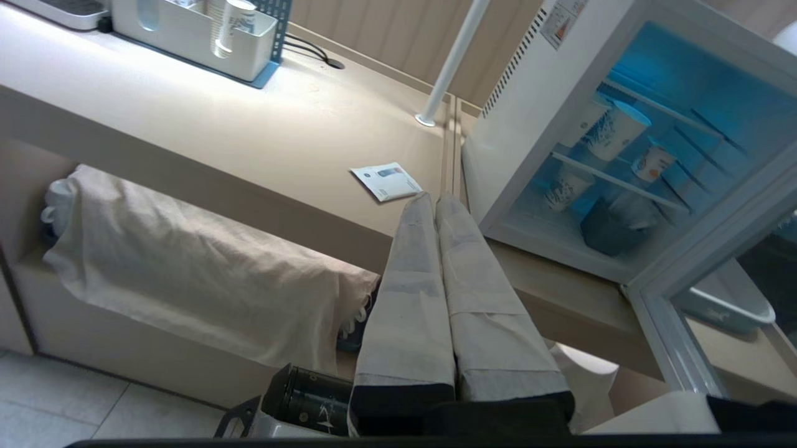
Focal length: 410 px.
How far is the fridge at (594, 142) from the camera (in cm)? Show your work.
Physical size ≈ 54.0 cm
Endpoints: (495, 86), (761, 236)
Size in pixels = √((761 − 495)² + (236 − 86)²) = 305 px
Depth = focal length × physical size / size in pixels = 410 × 54.0 / 305 = 72.6 cm
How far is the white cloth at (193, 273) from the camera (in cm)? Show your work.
Physical size ≈ 68.4 cm
Endpoints: (53, 222), (338, 327)
Size in pixels = √((338 − 53)² + (327 − 222)²) = 304 px
Depth = focal length × physical size / size in pixels = 410 × 68.4 / 304 = 92.3 cm
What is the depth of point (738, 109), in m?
0.696
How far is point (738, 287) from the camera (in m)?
1.015
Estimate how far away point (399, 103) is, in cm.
109.8
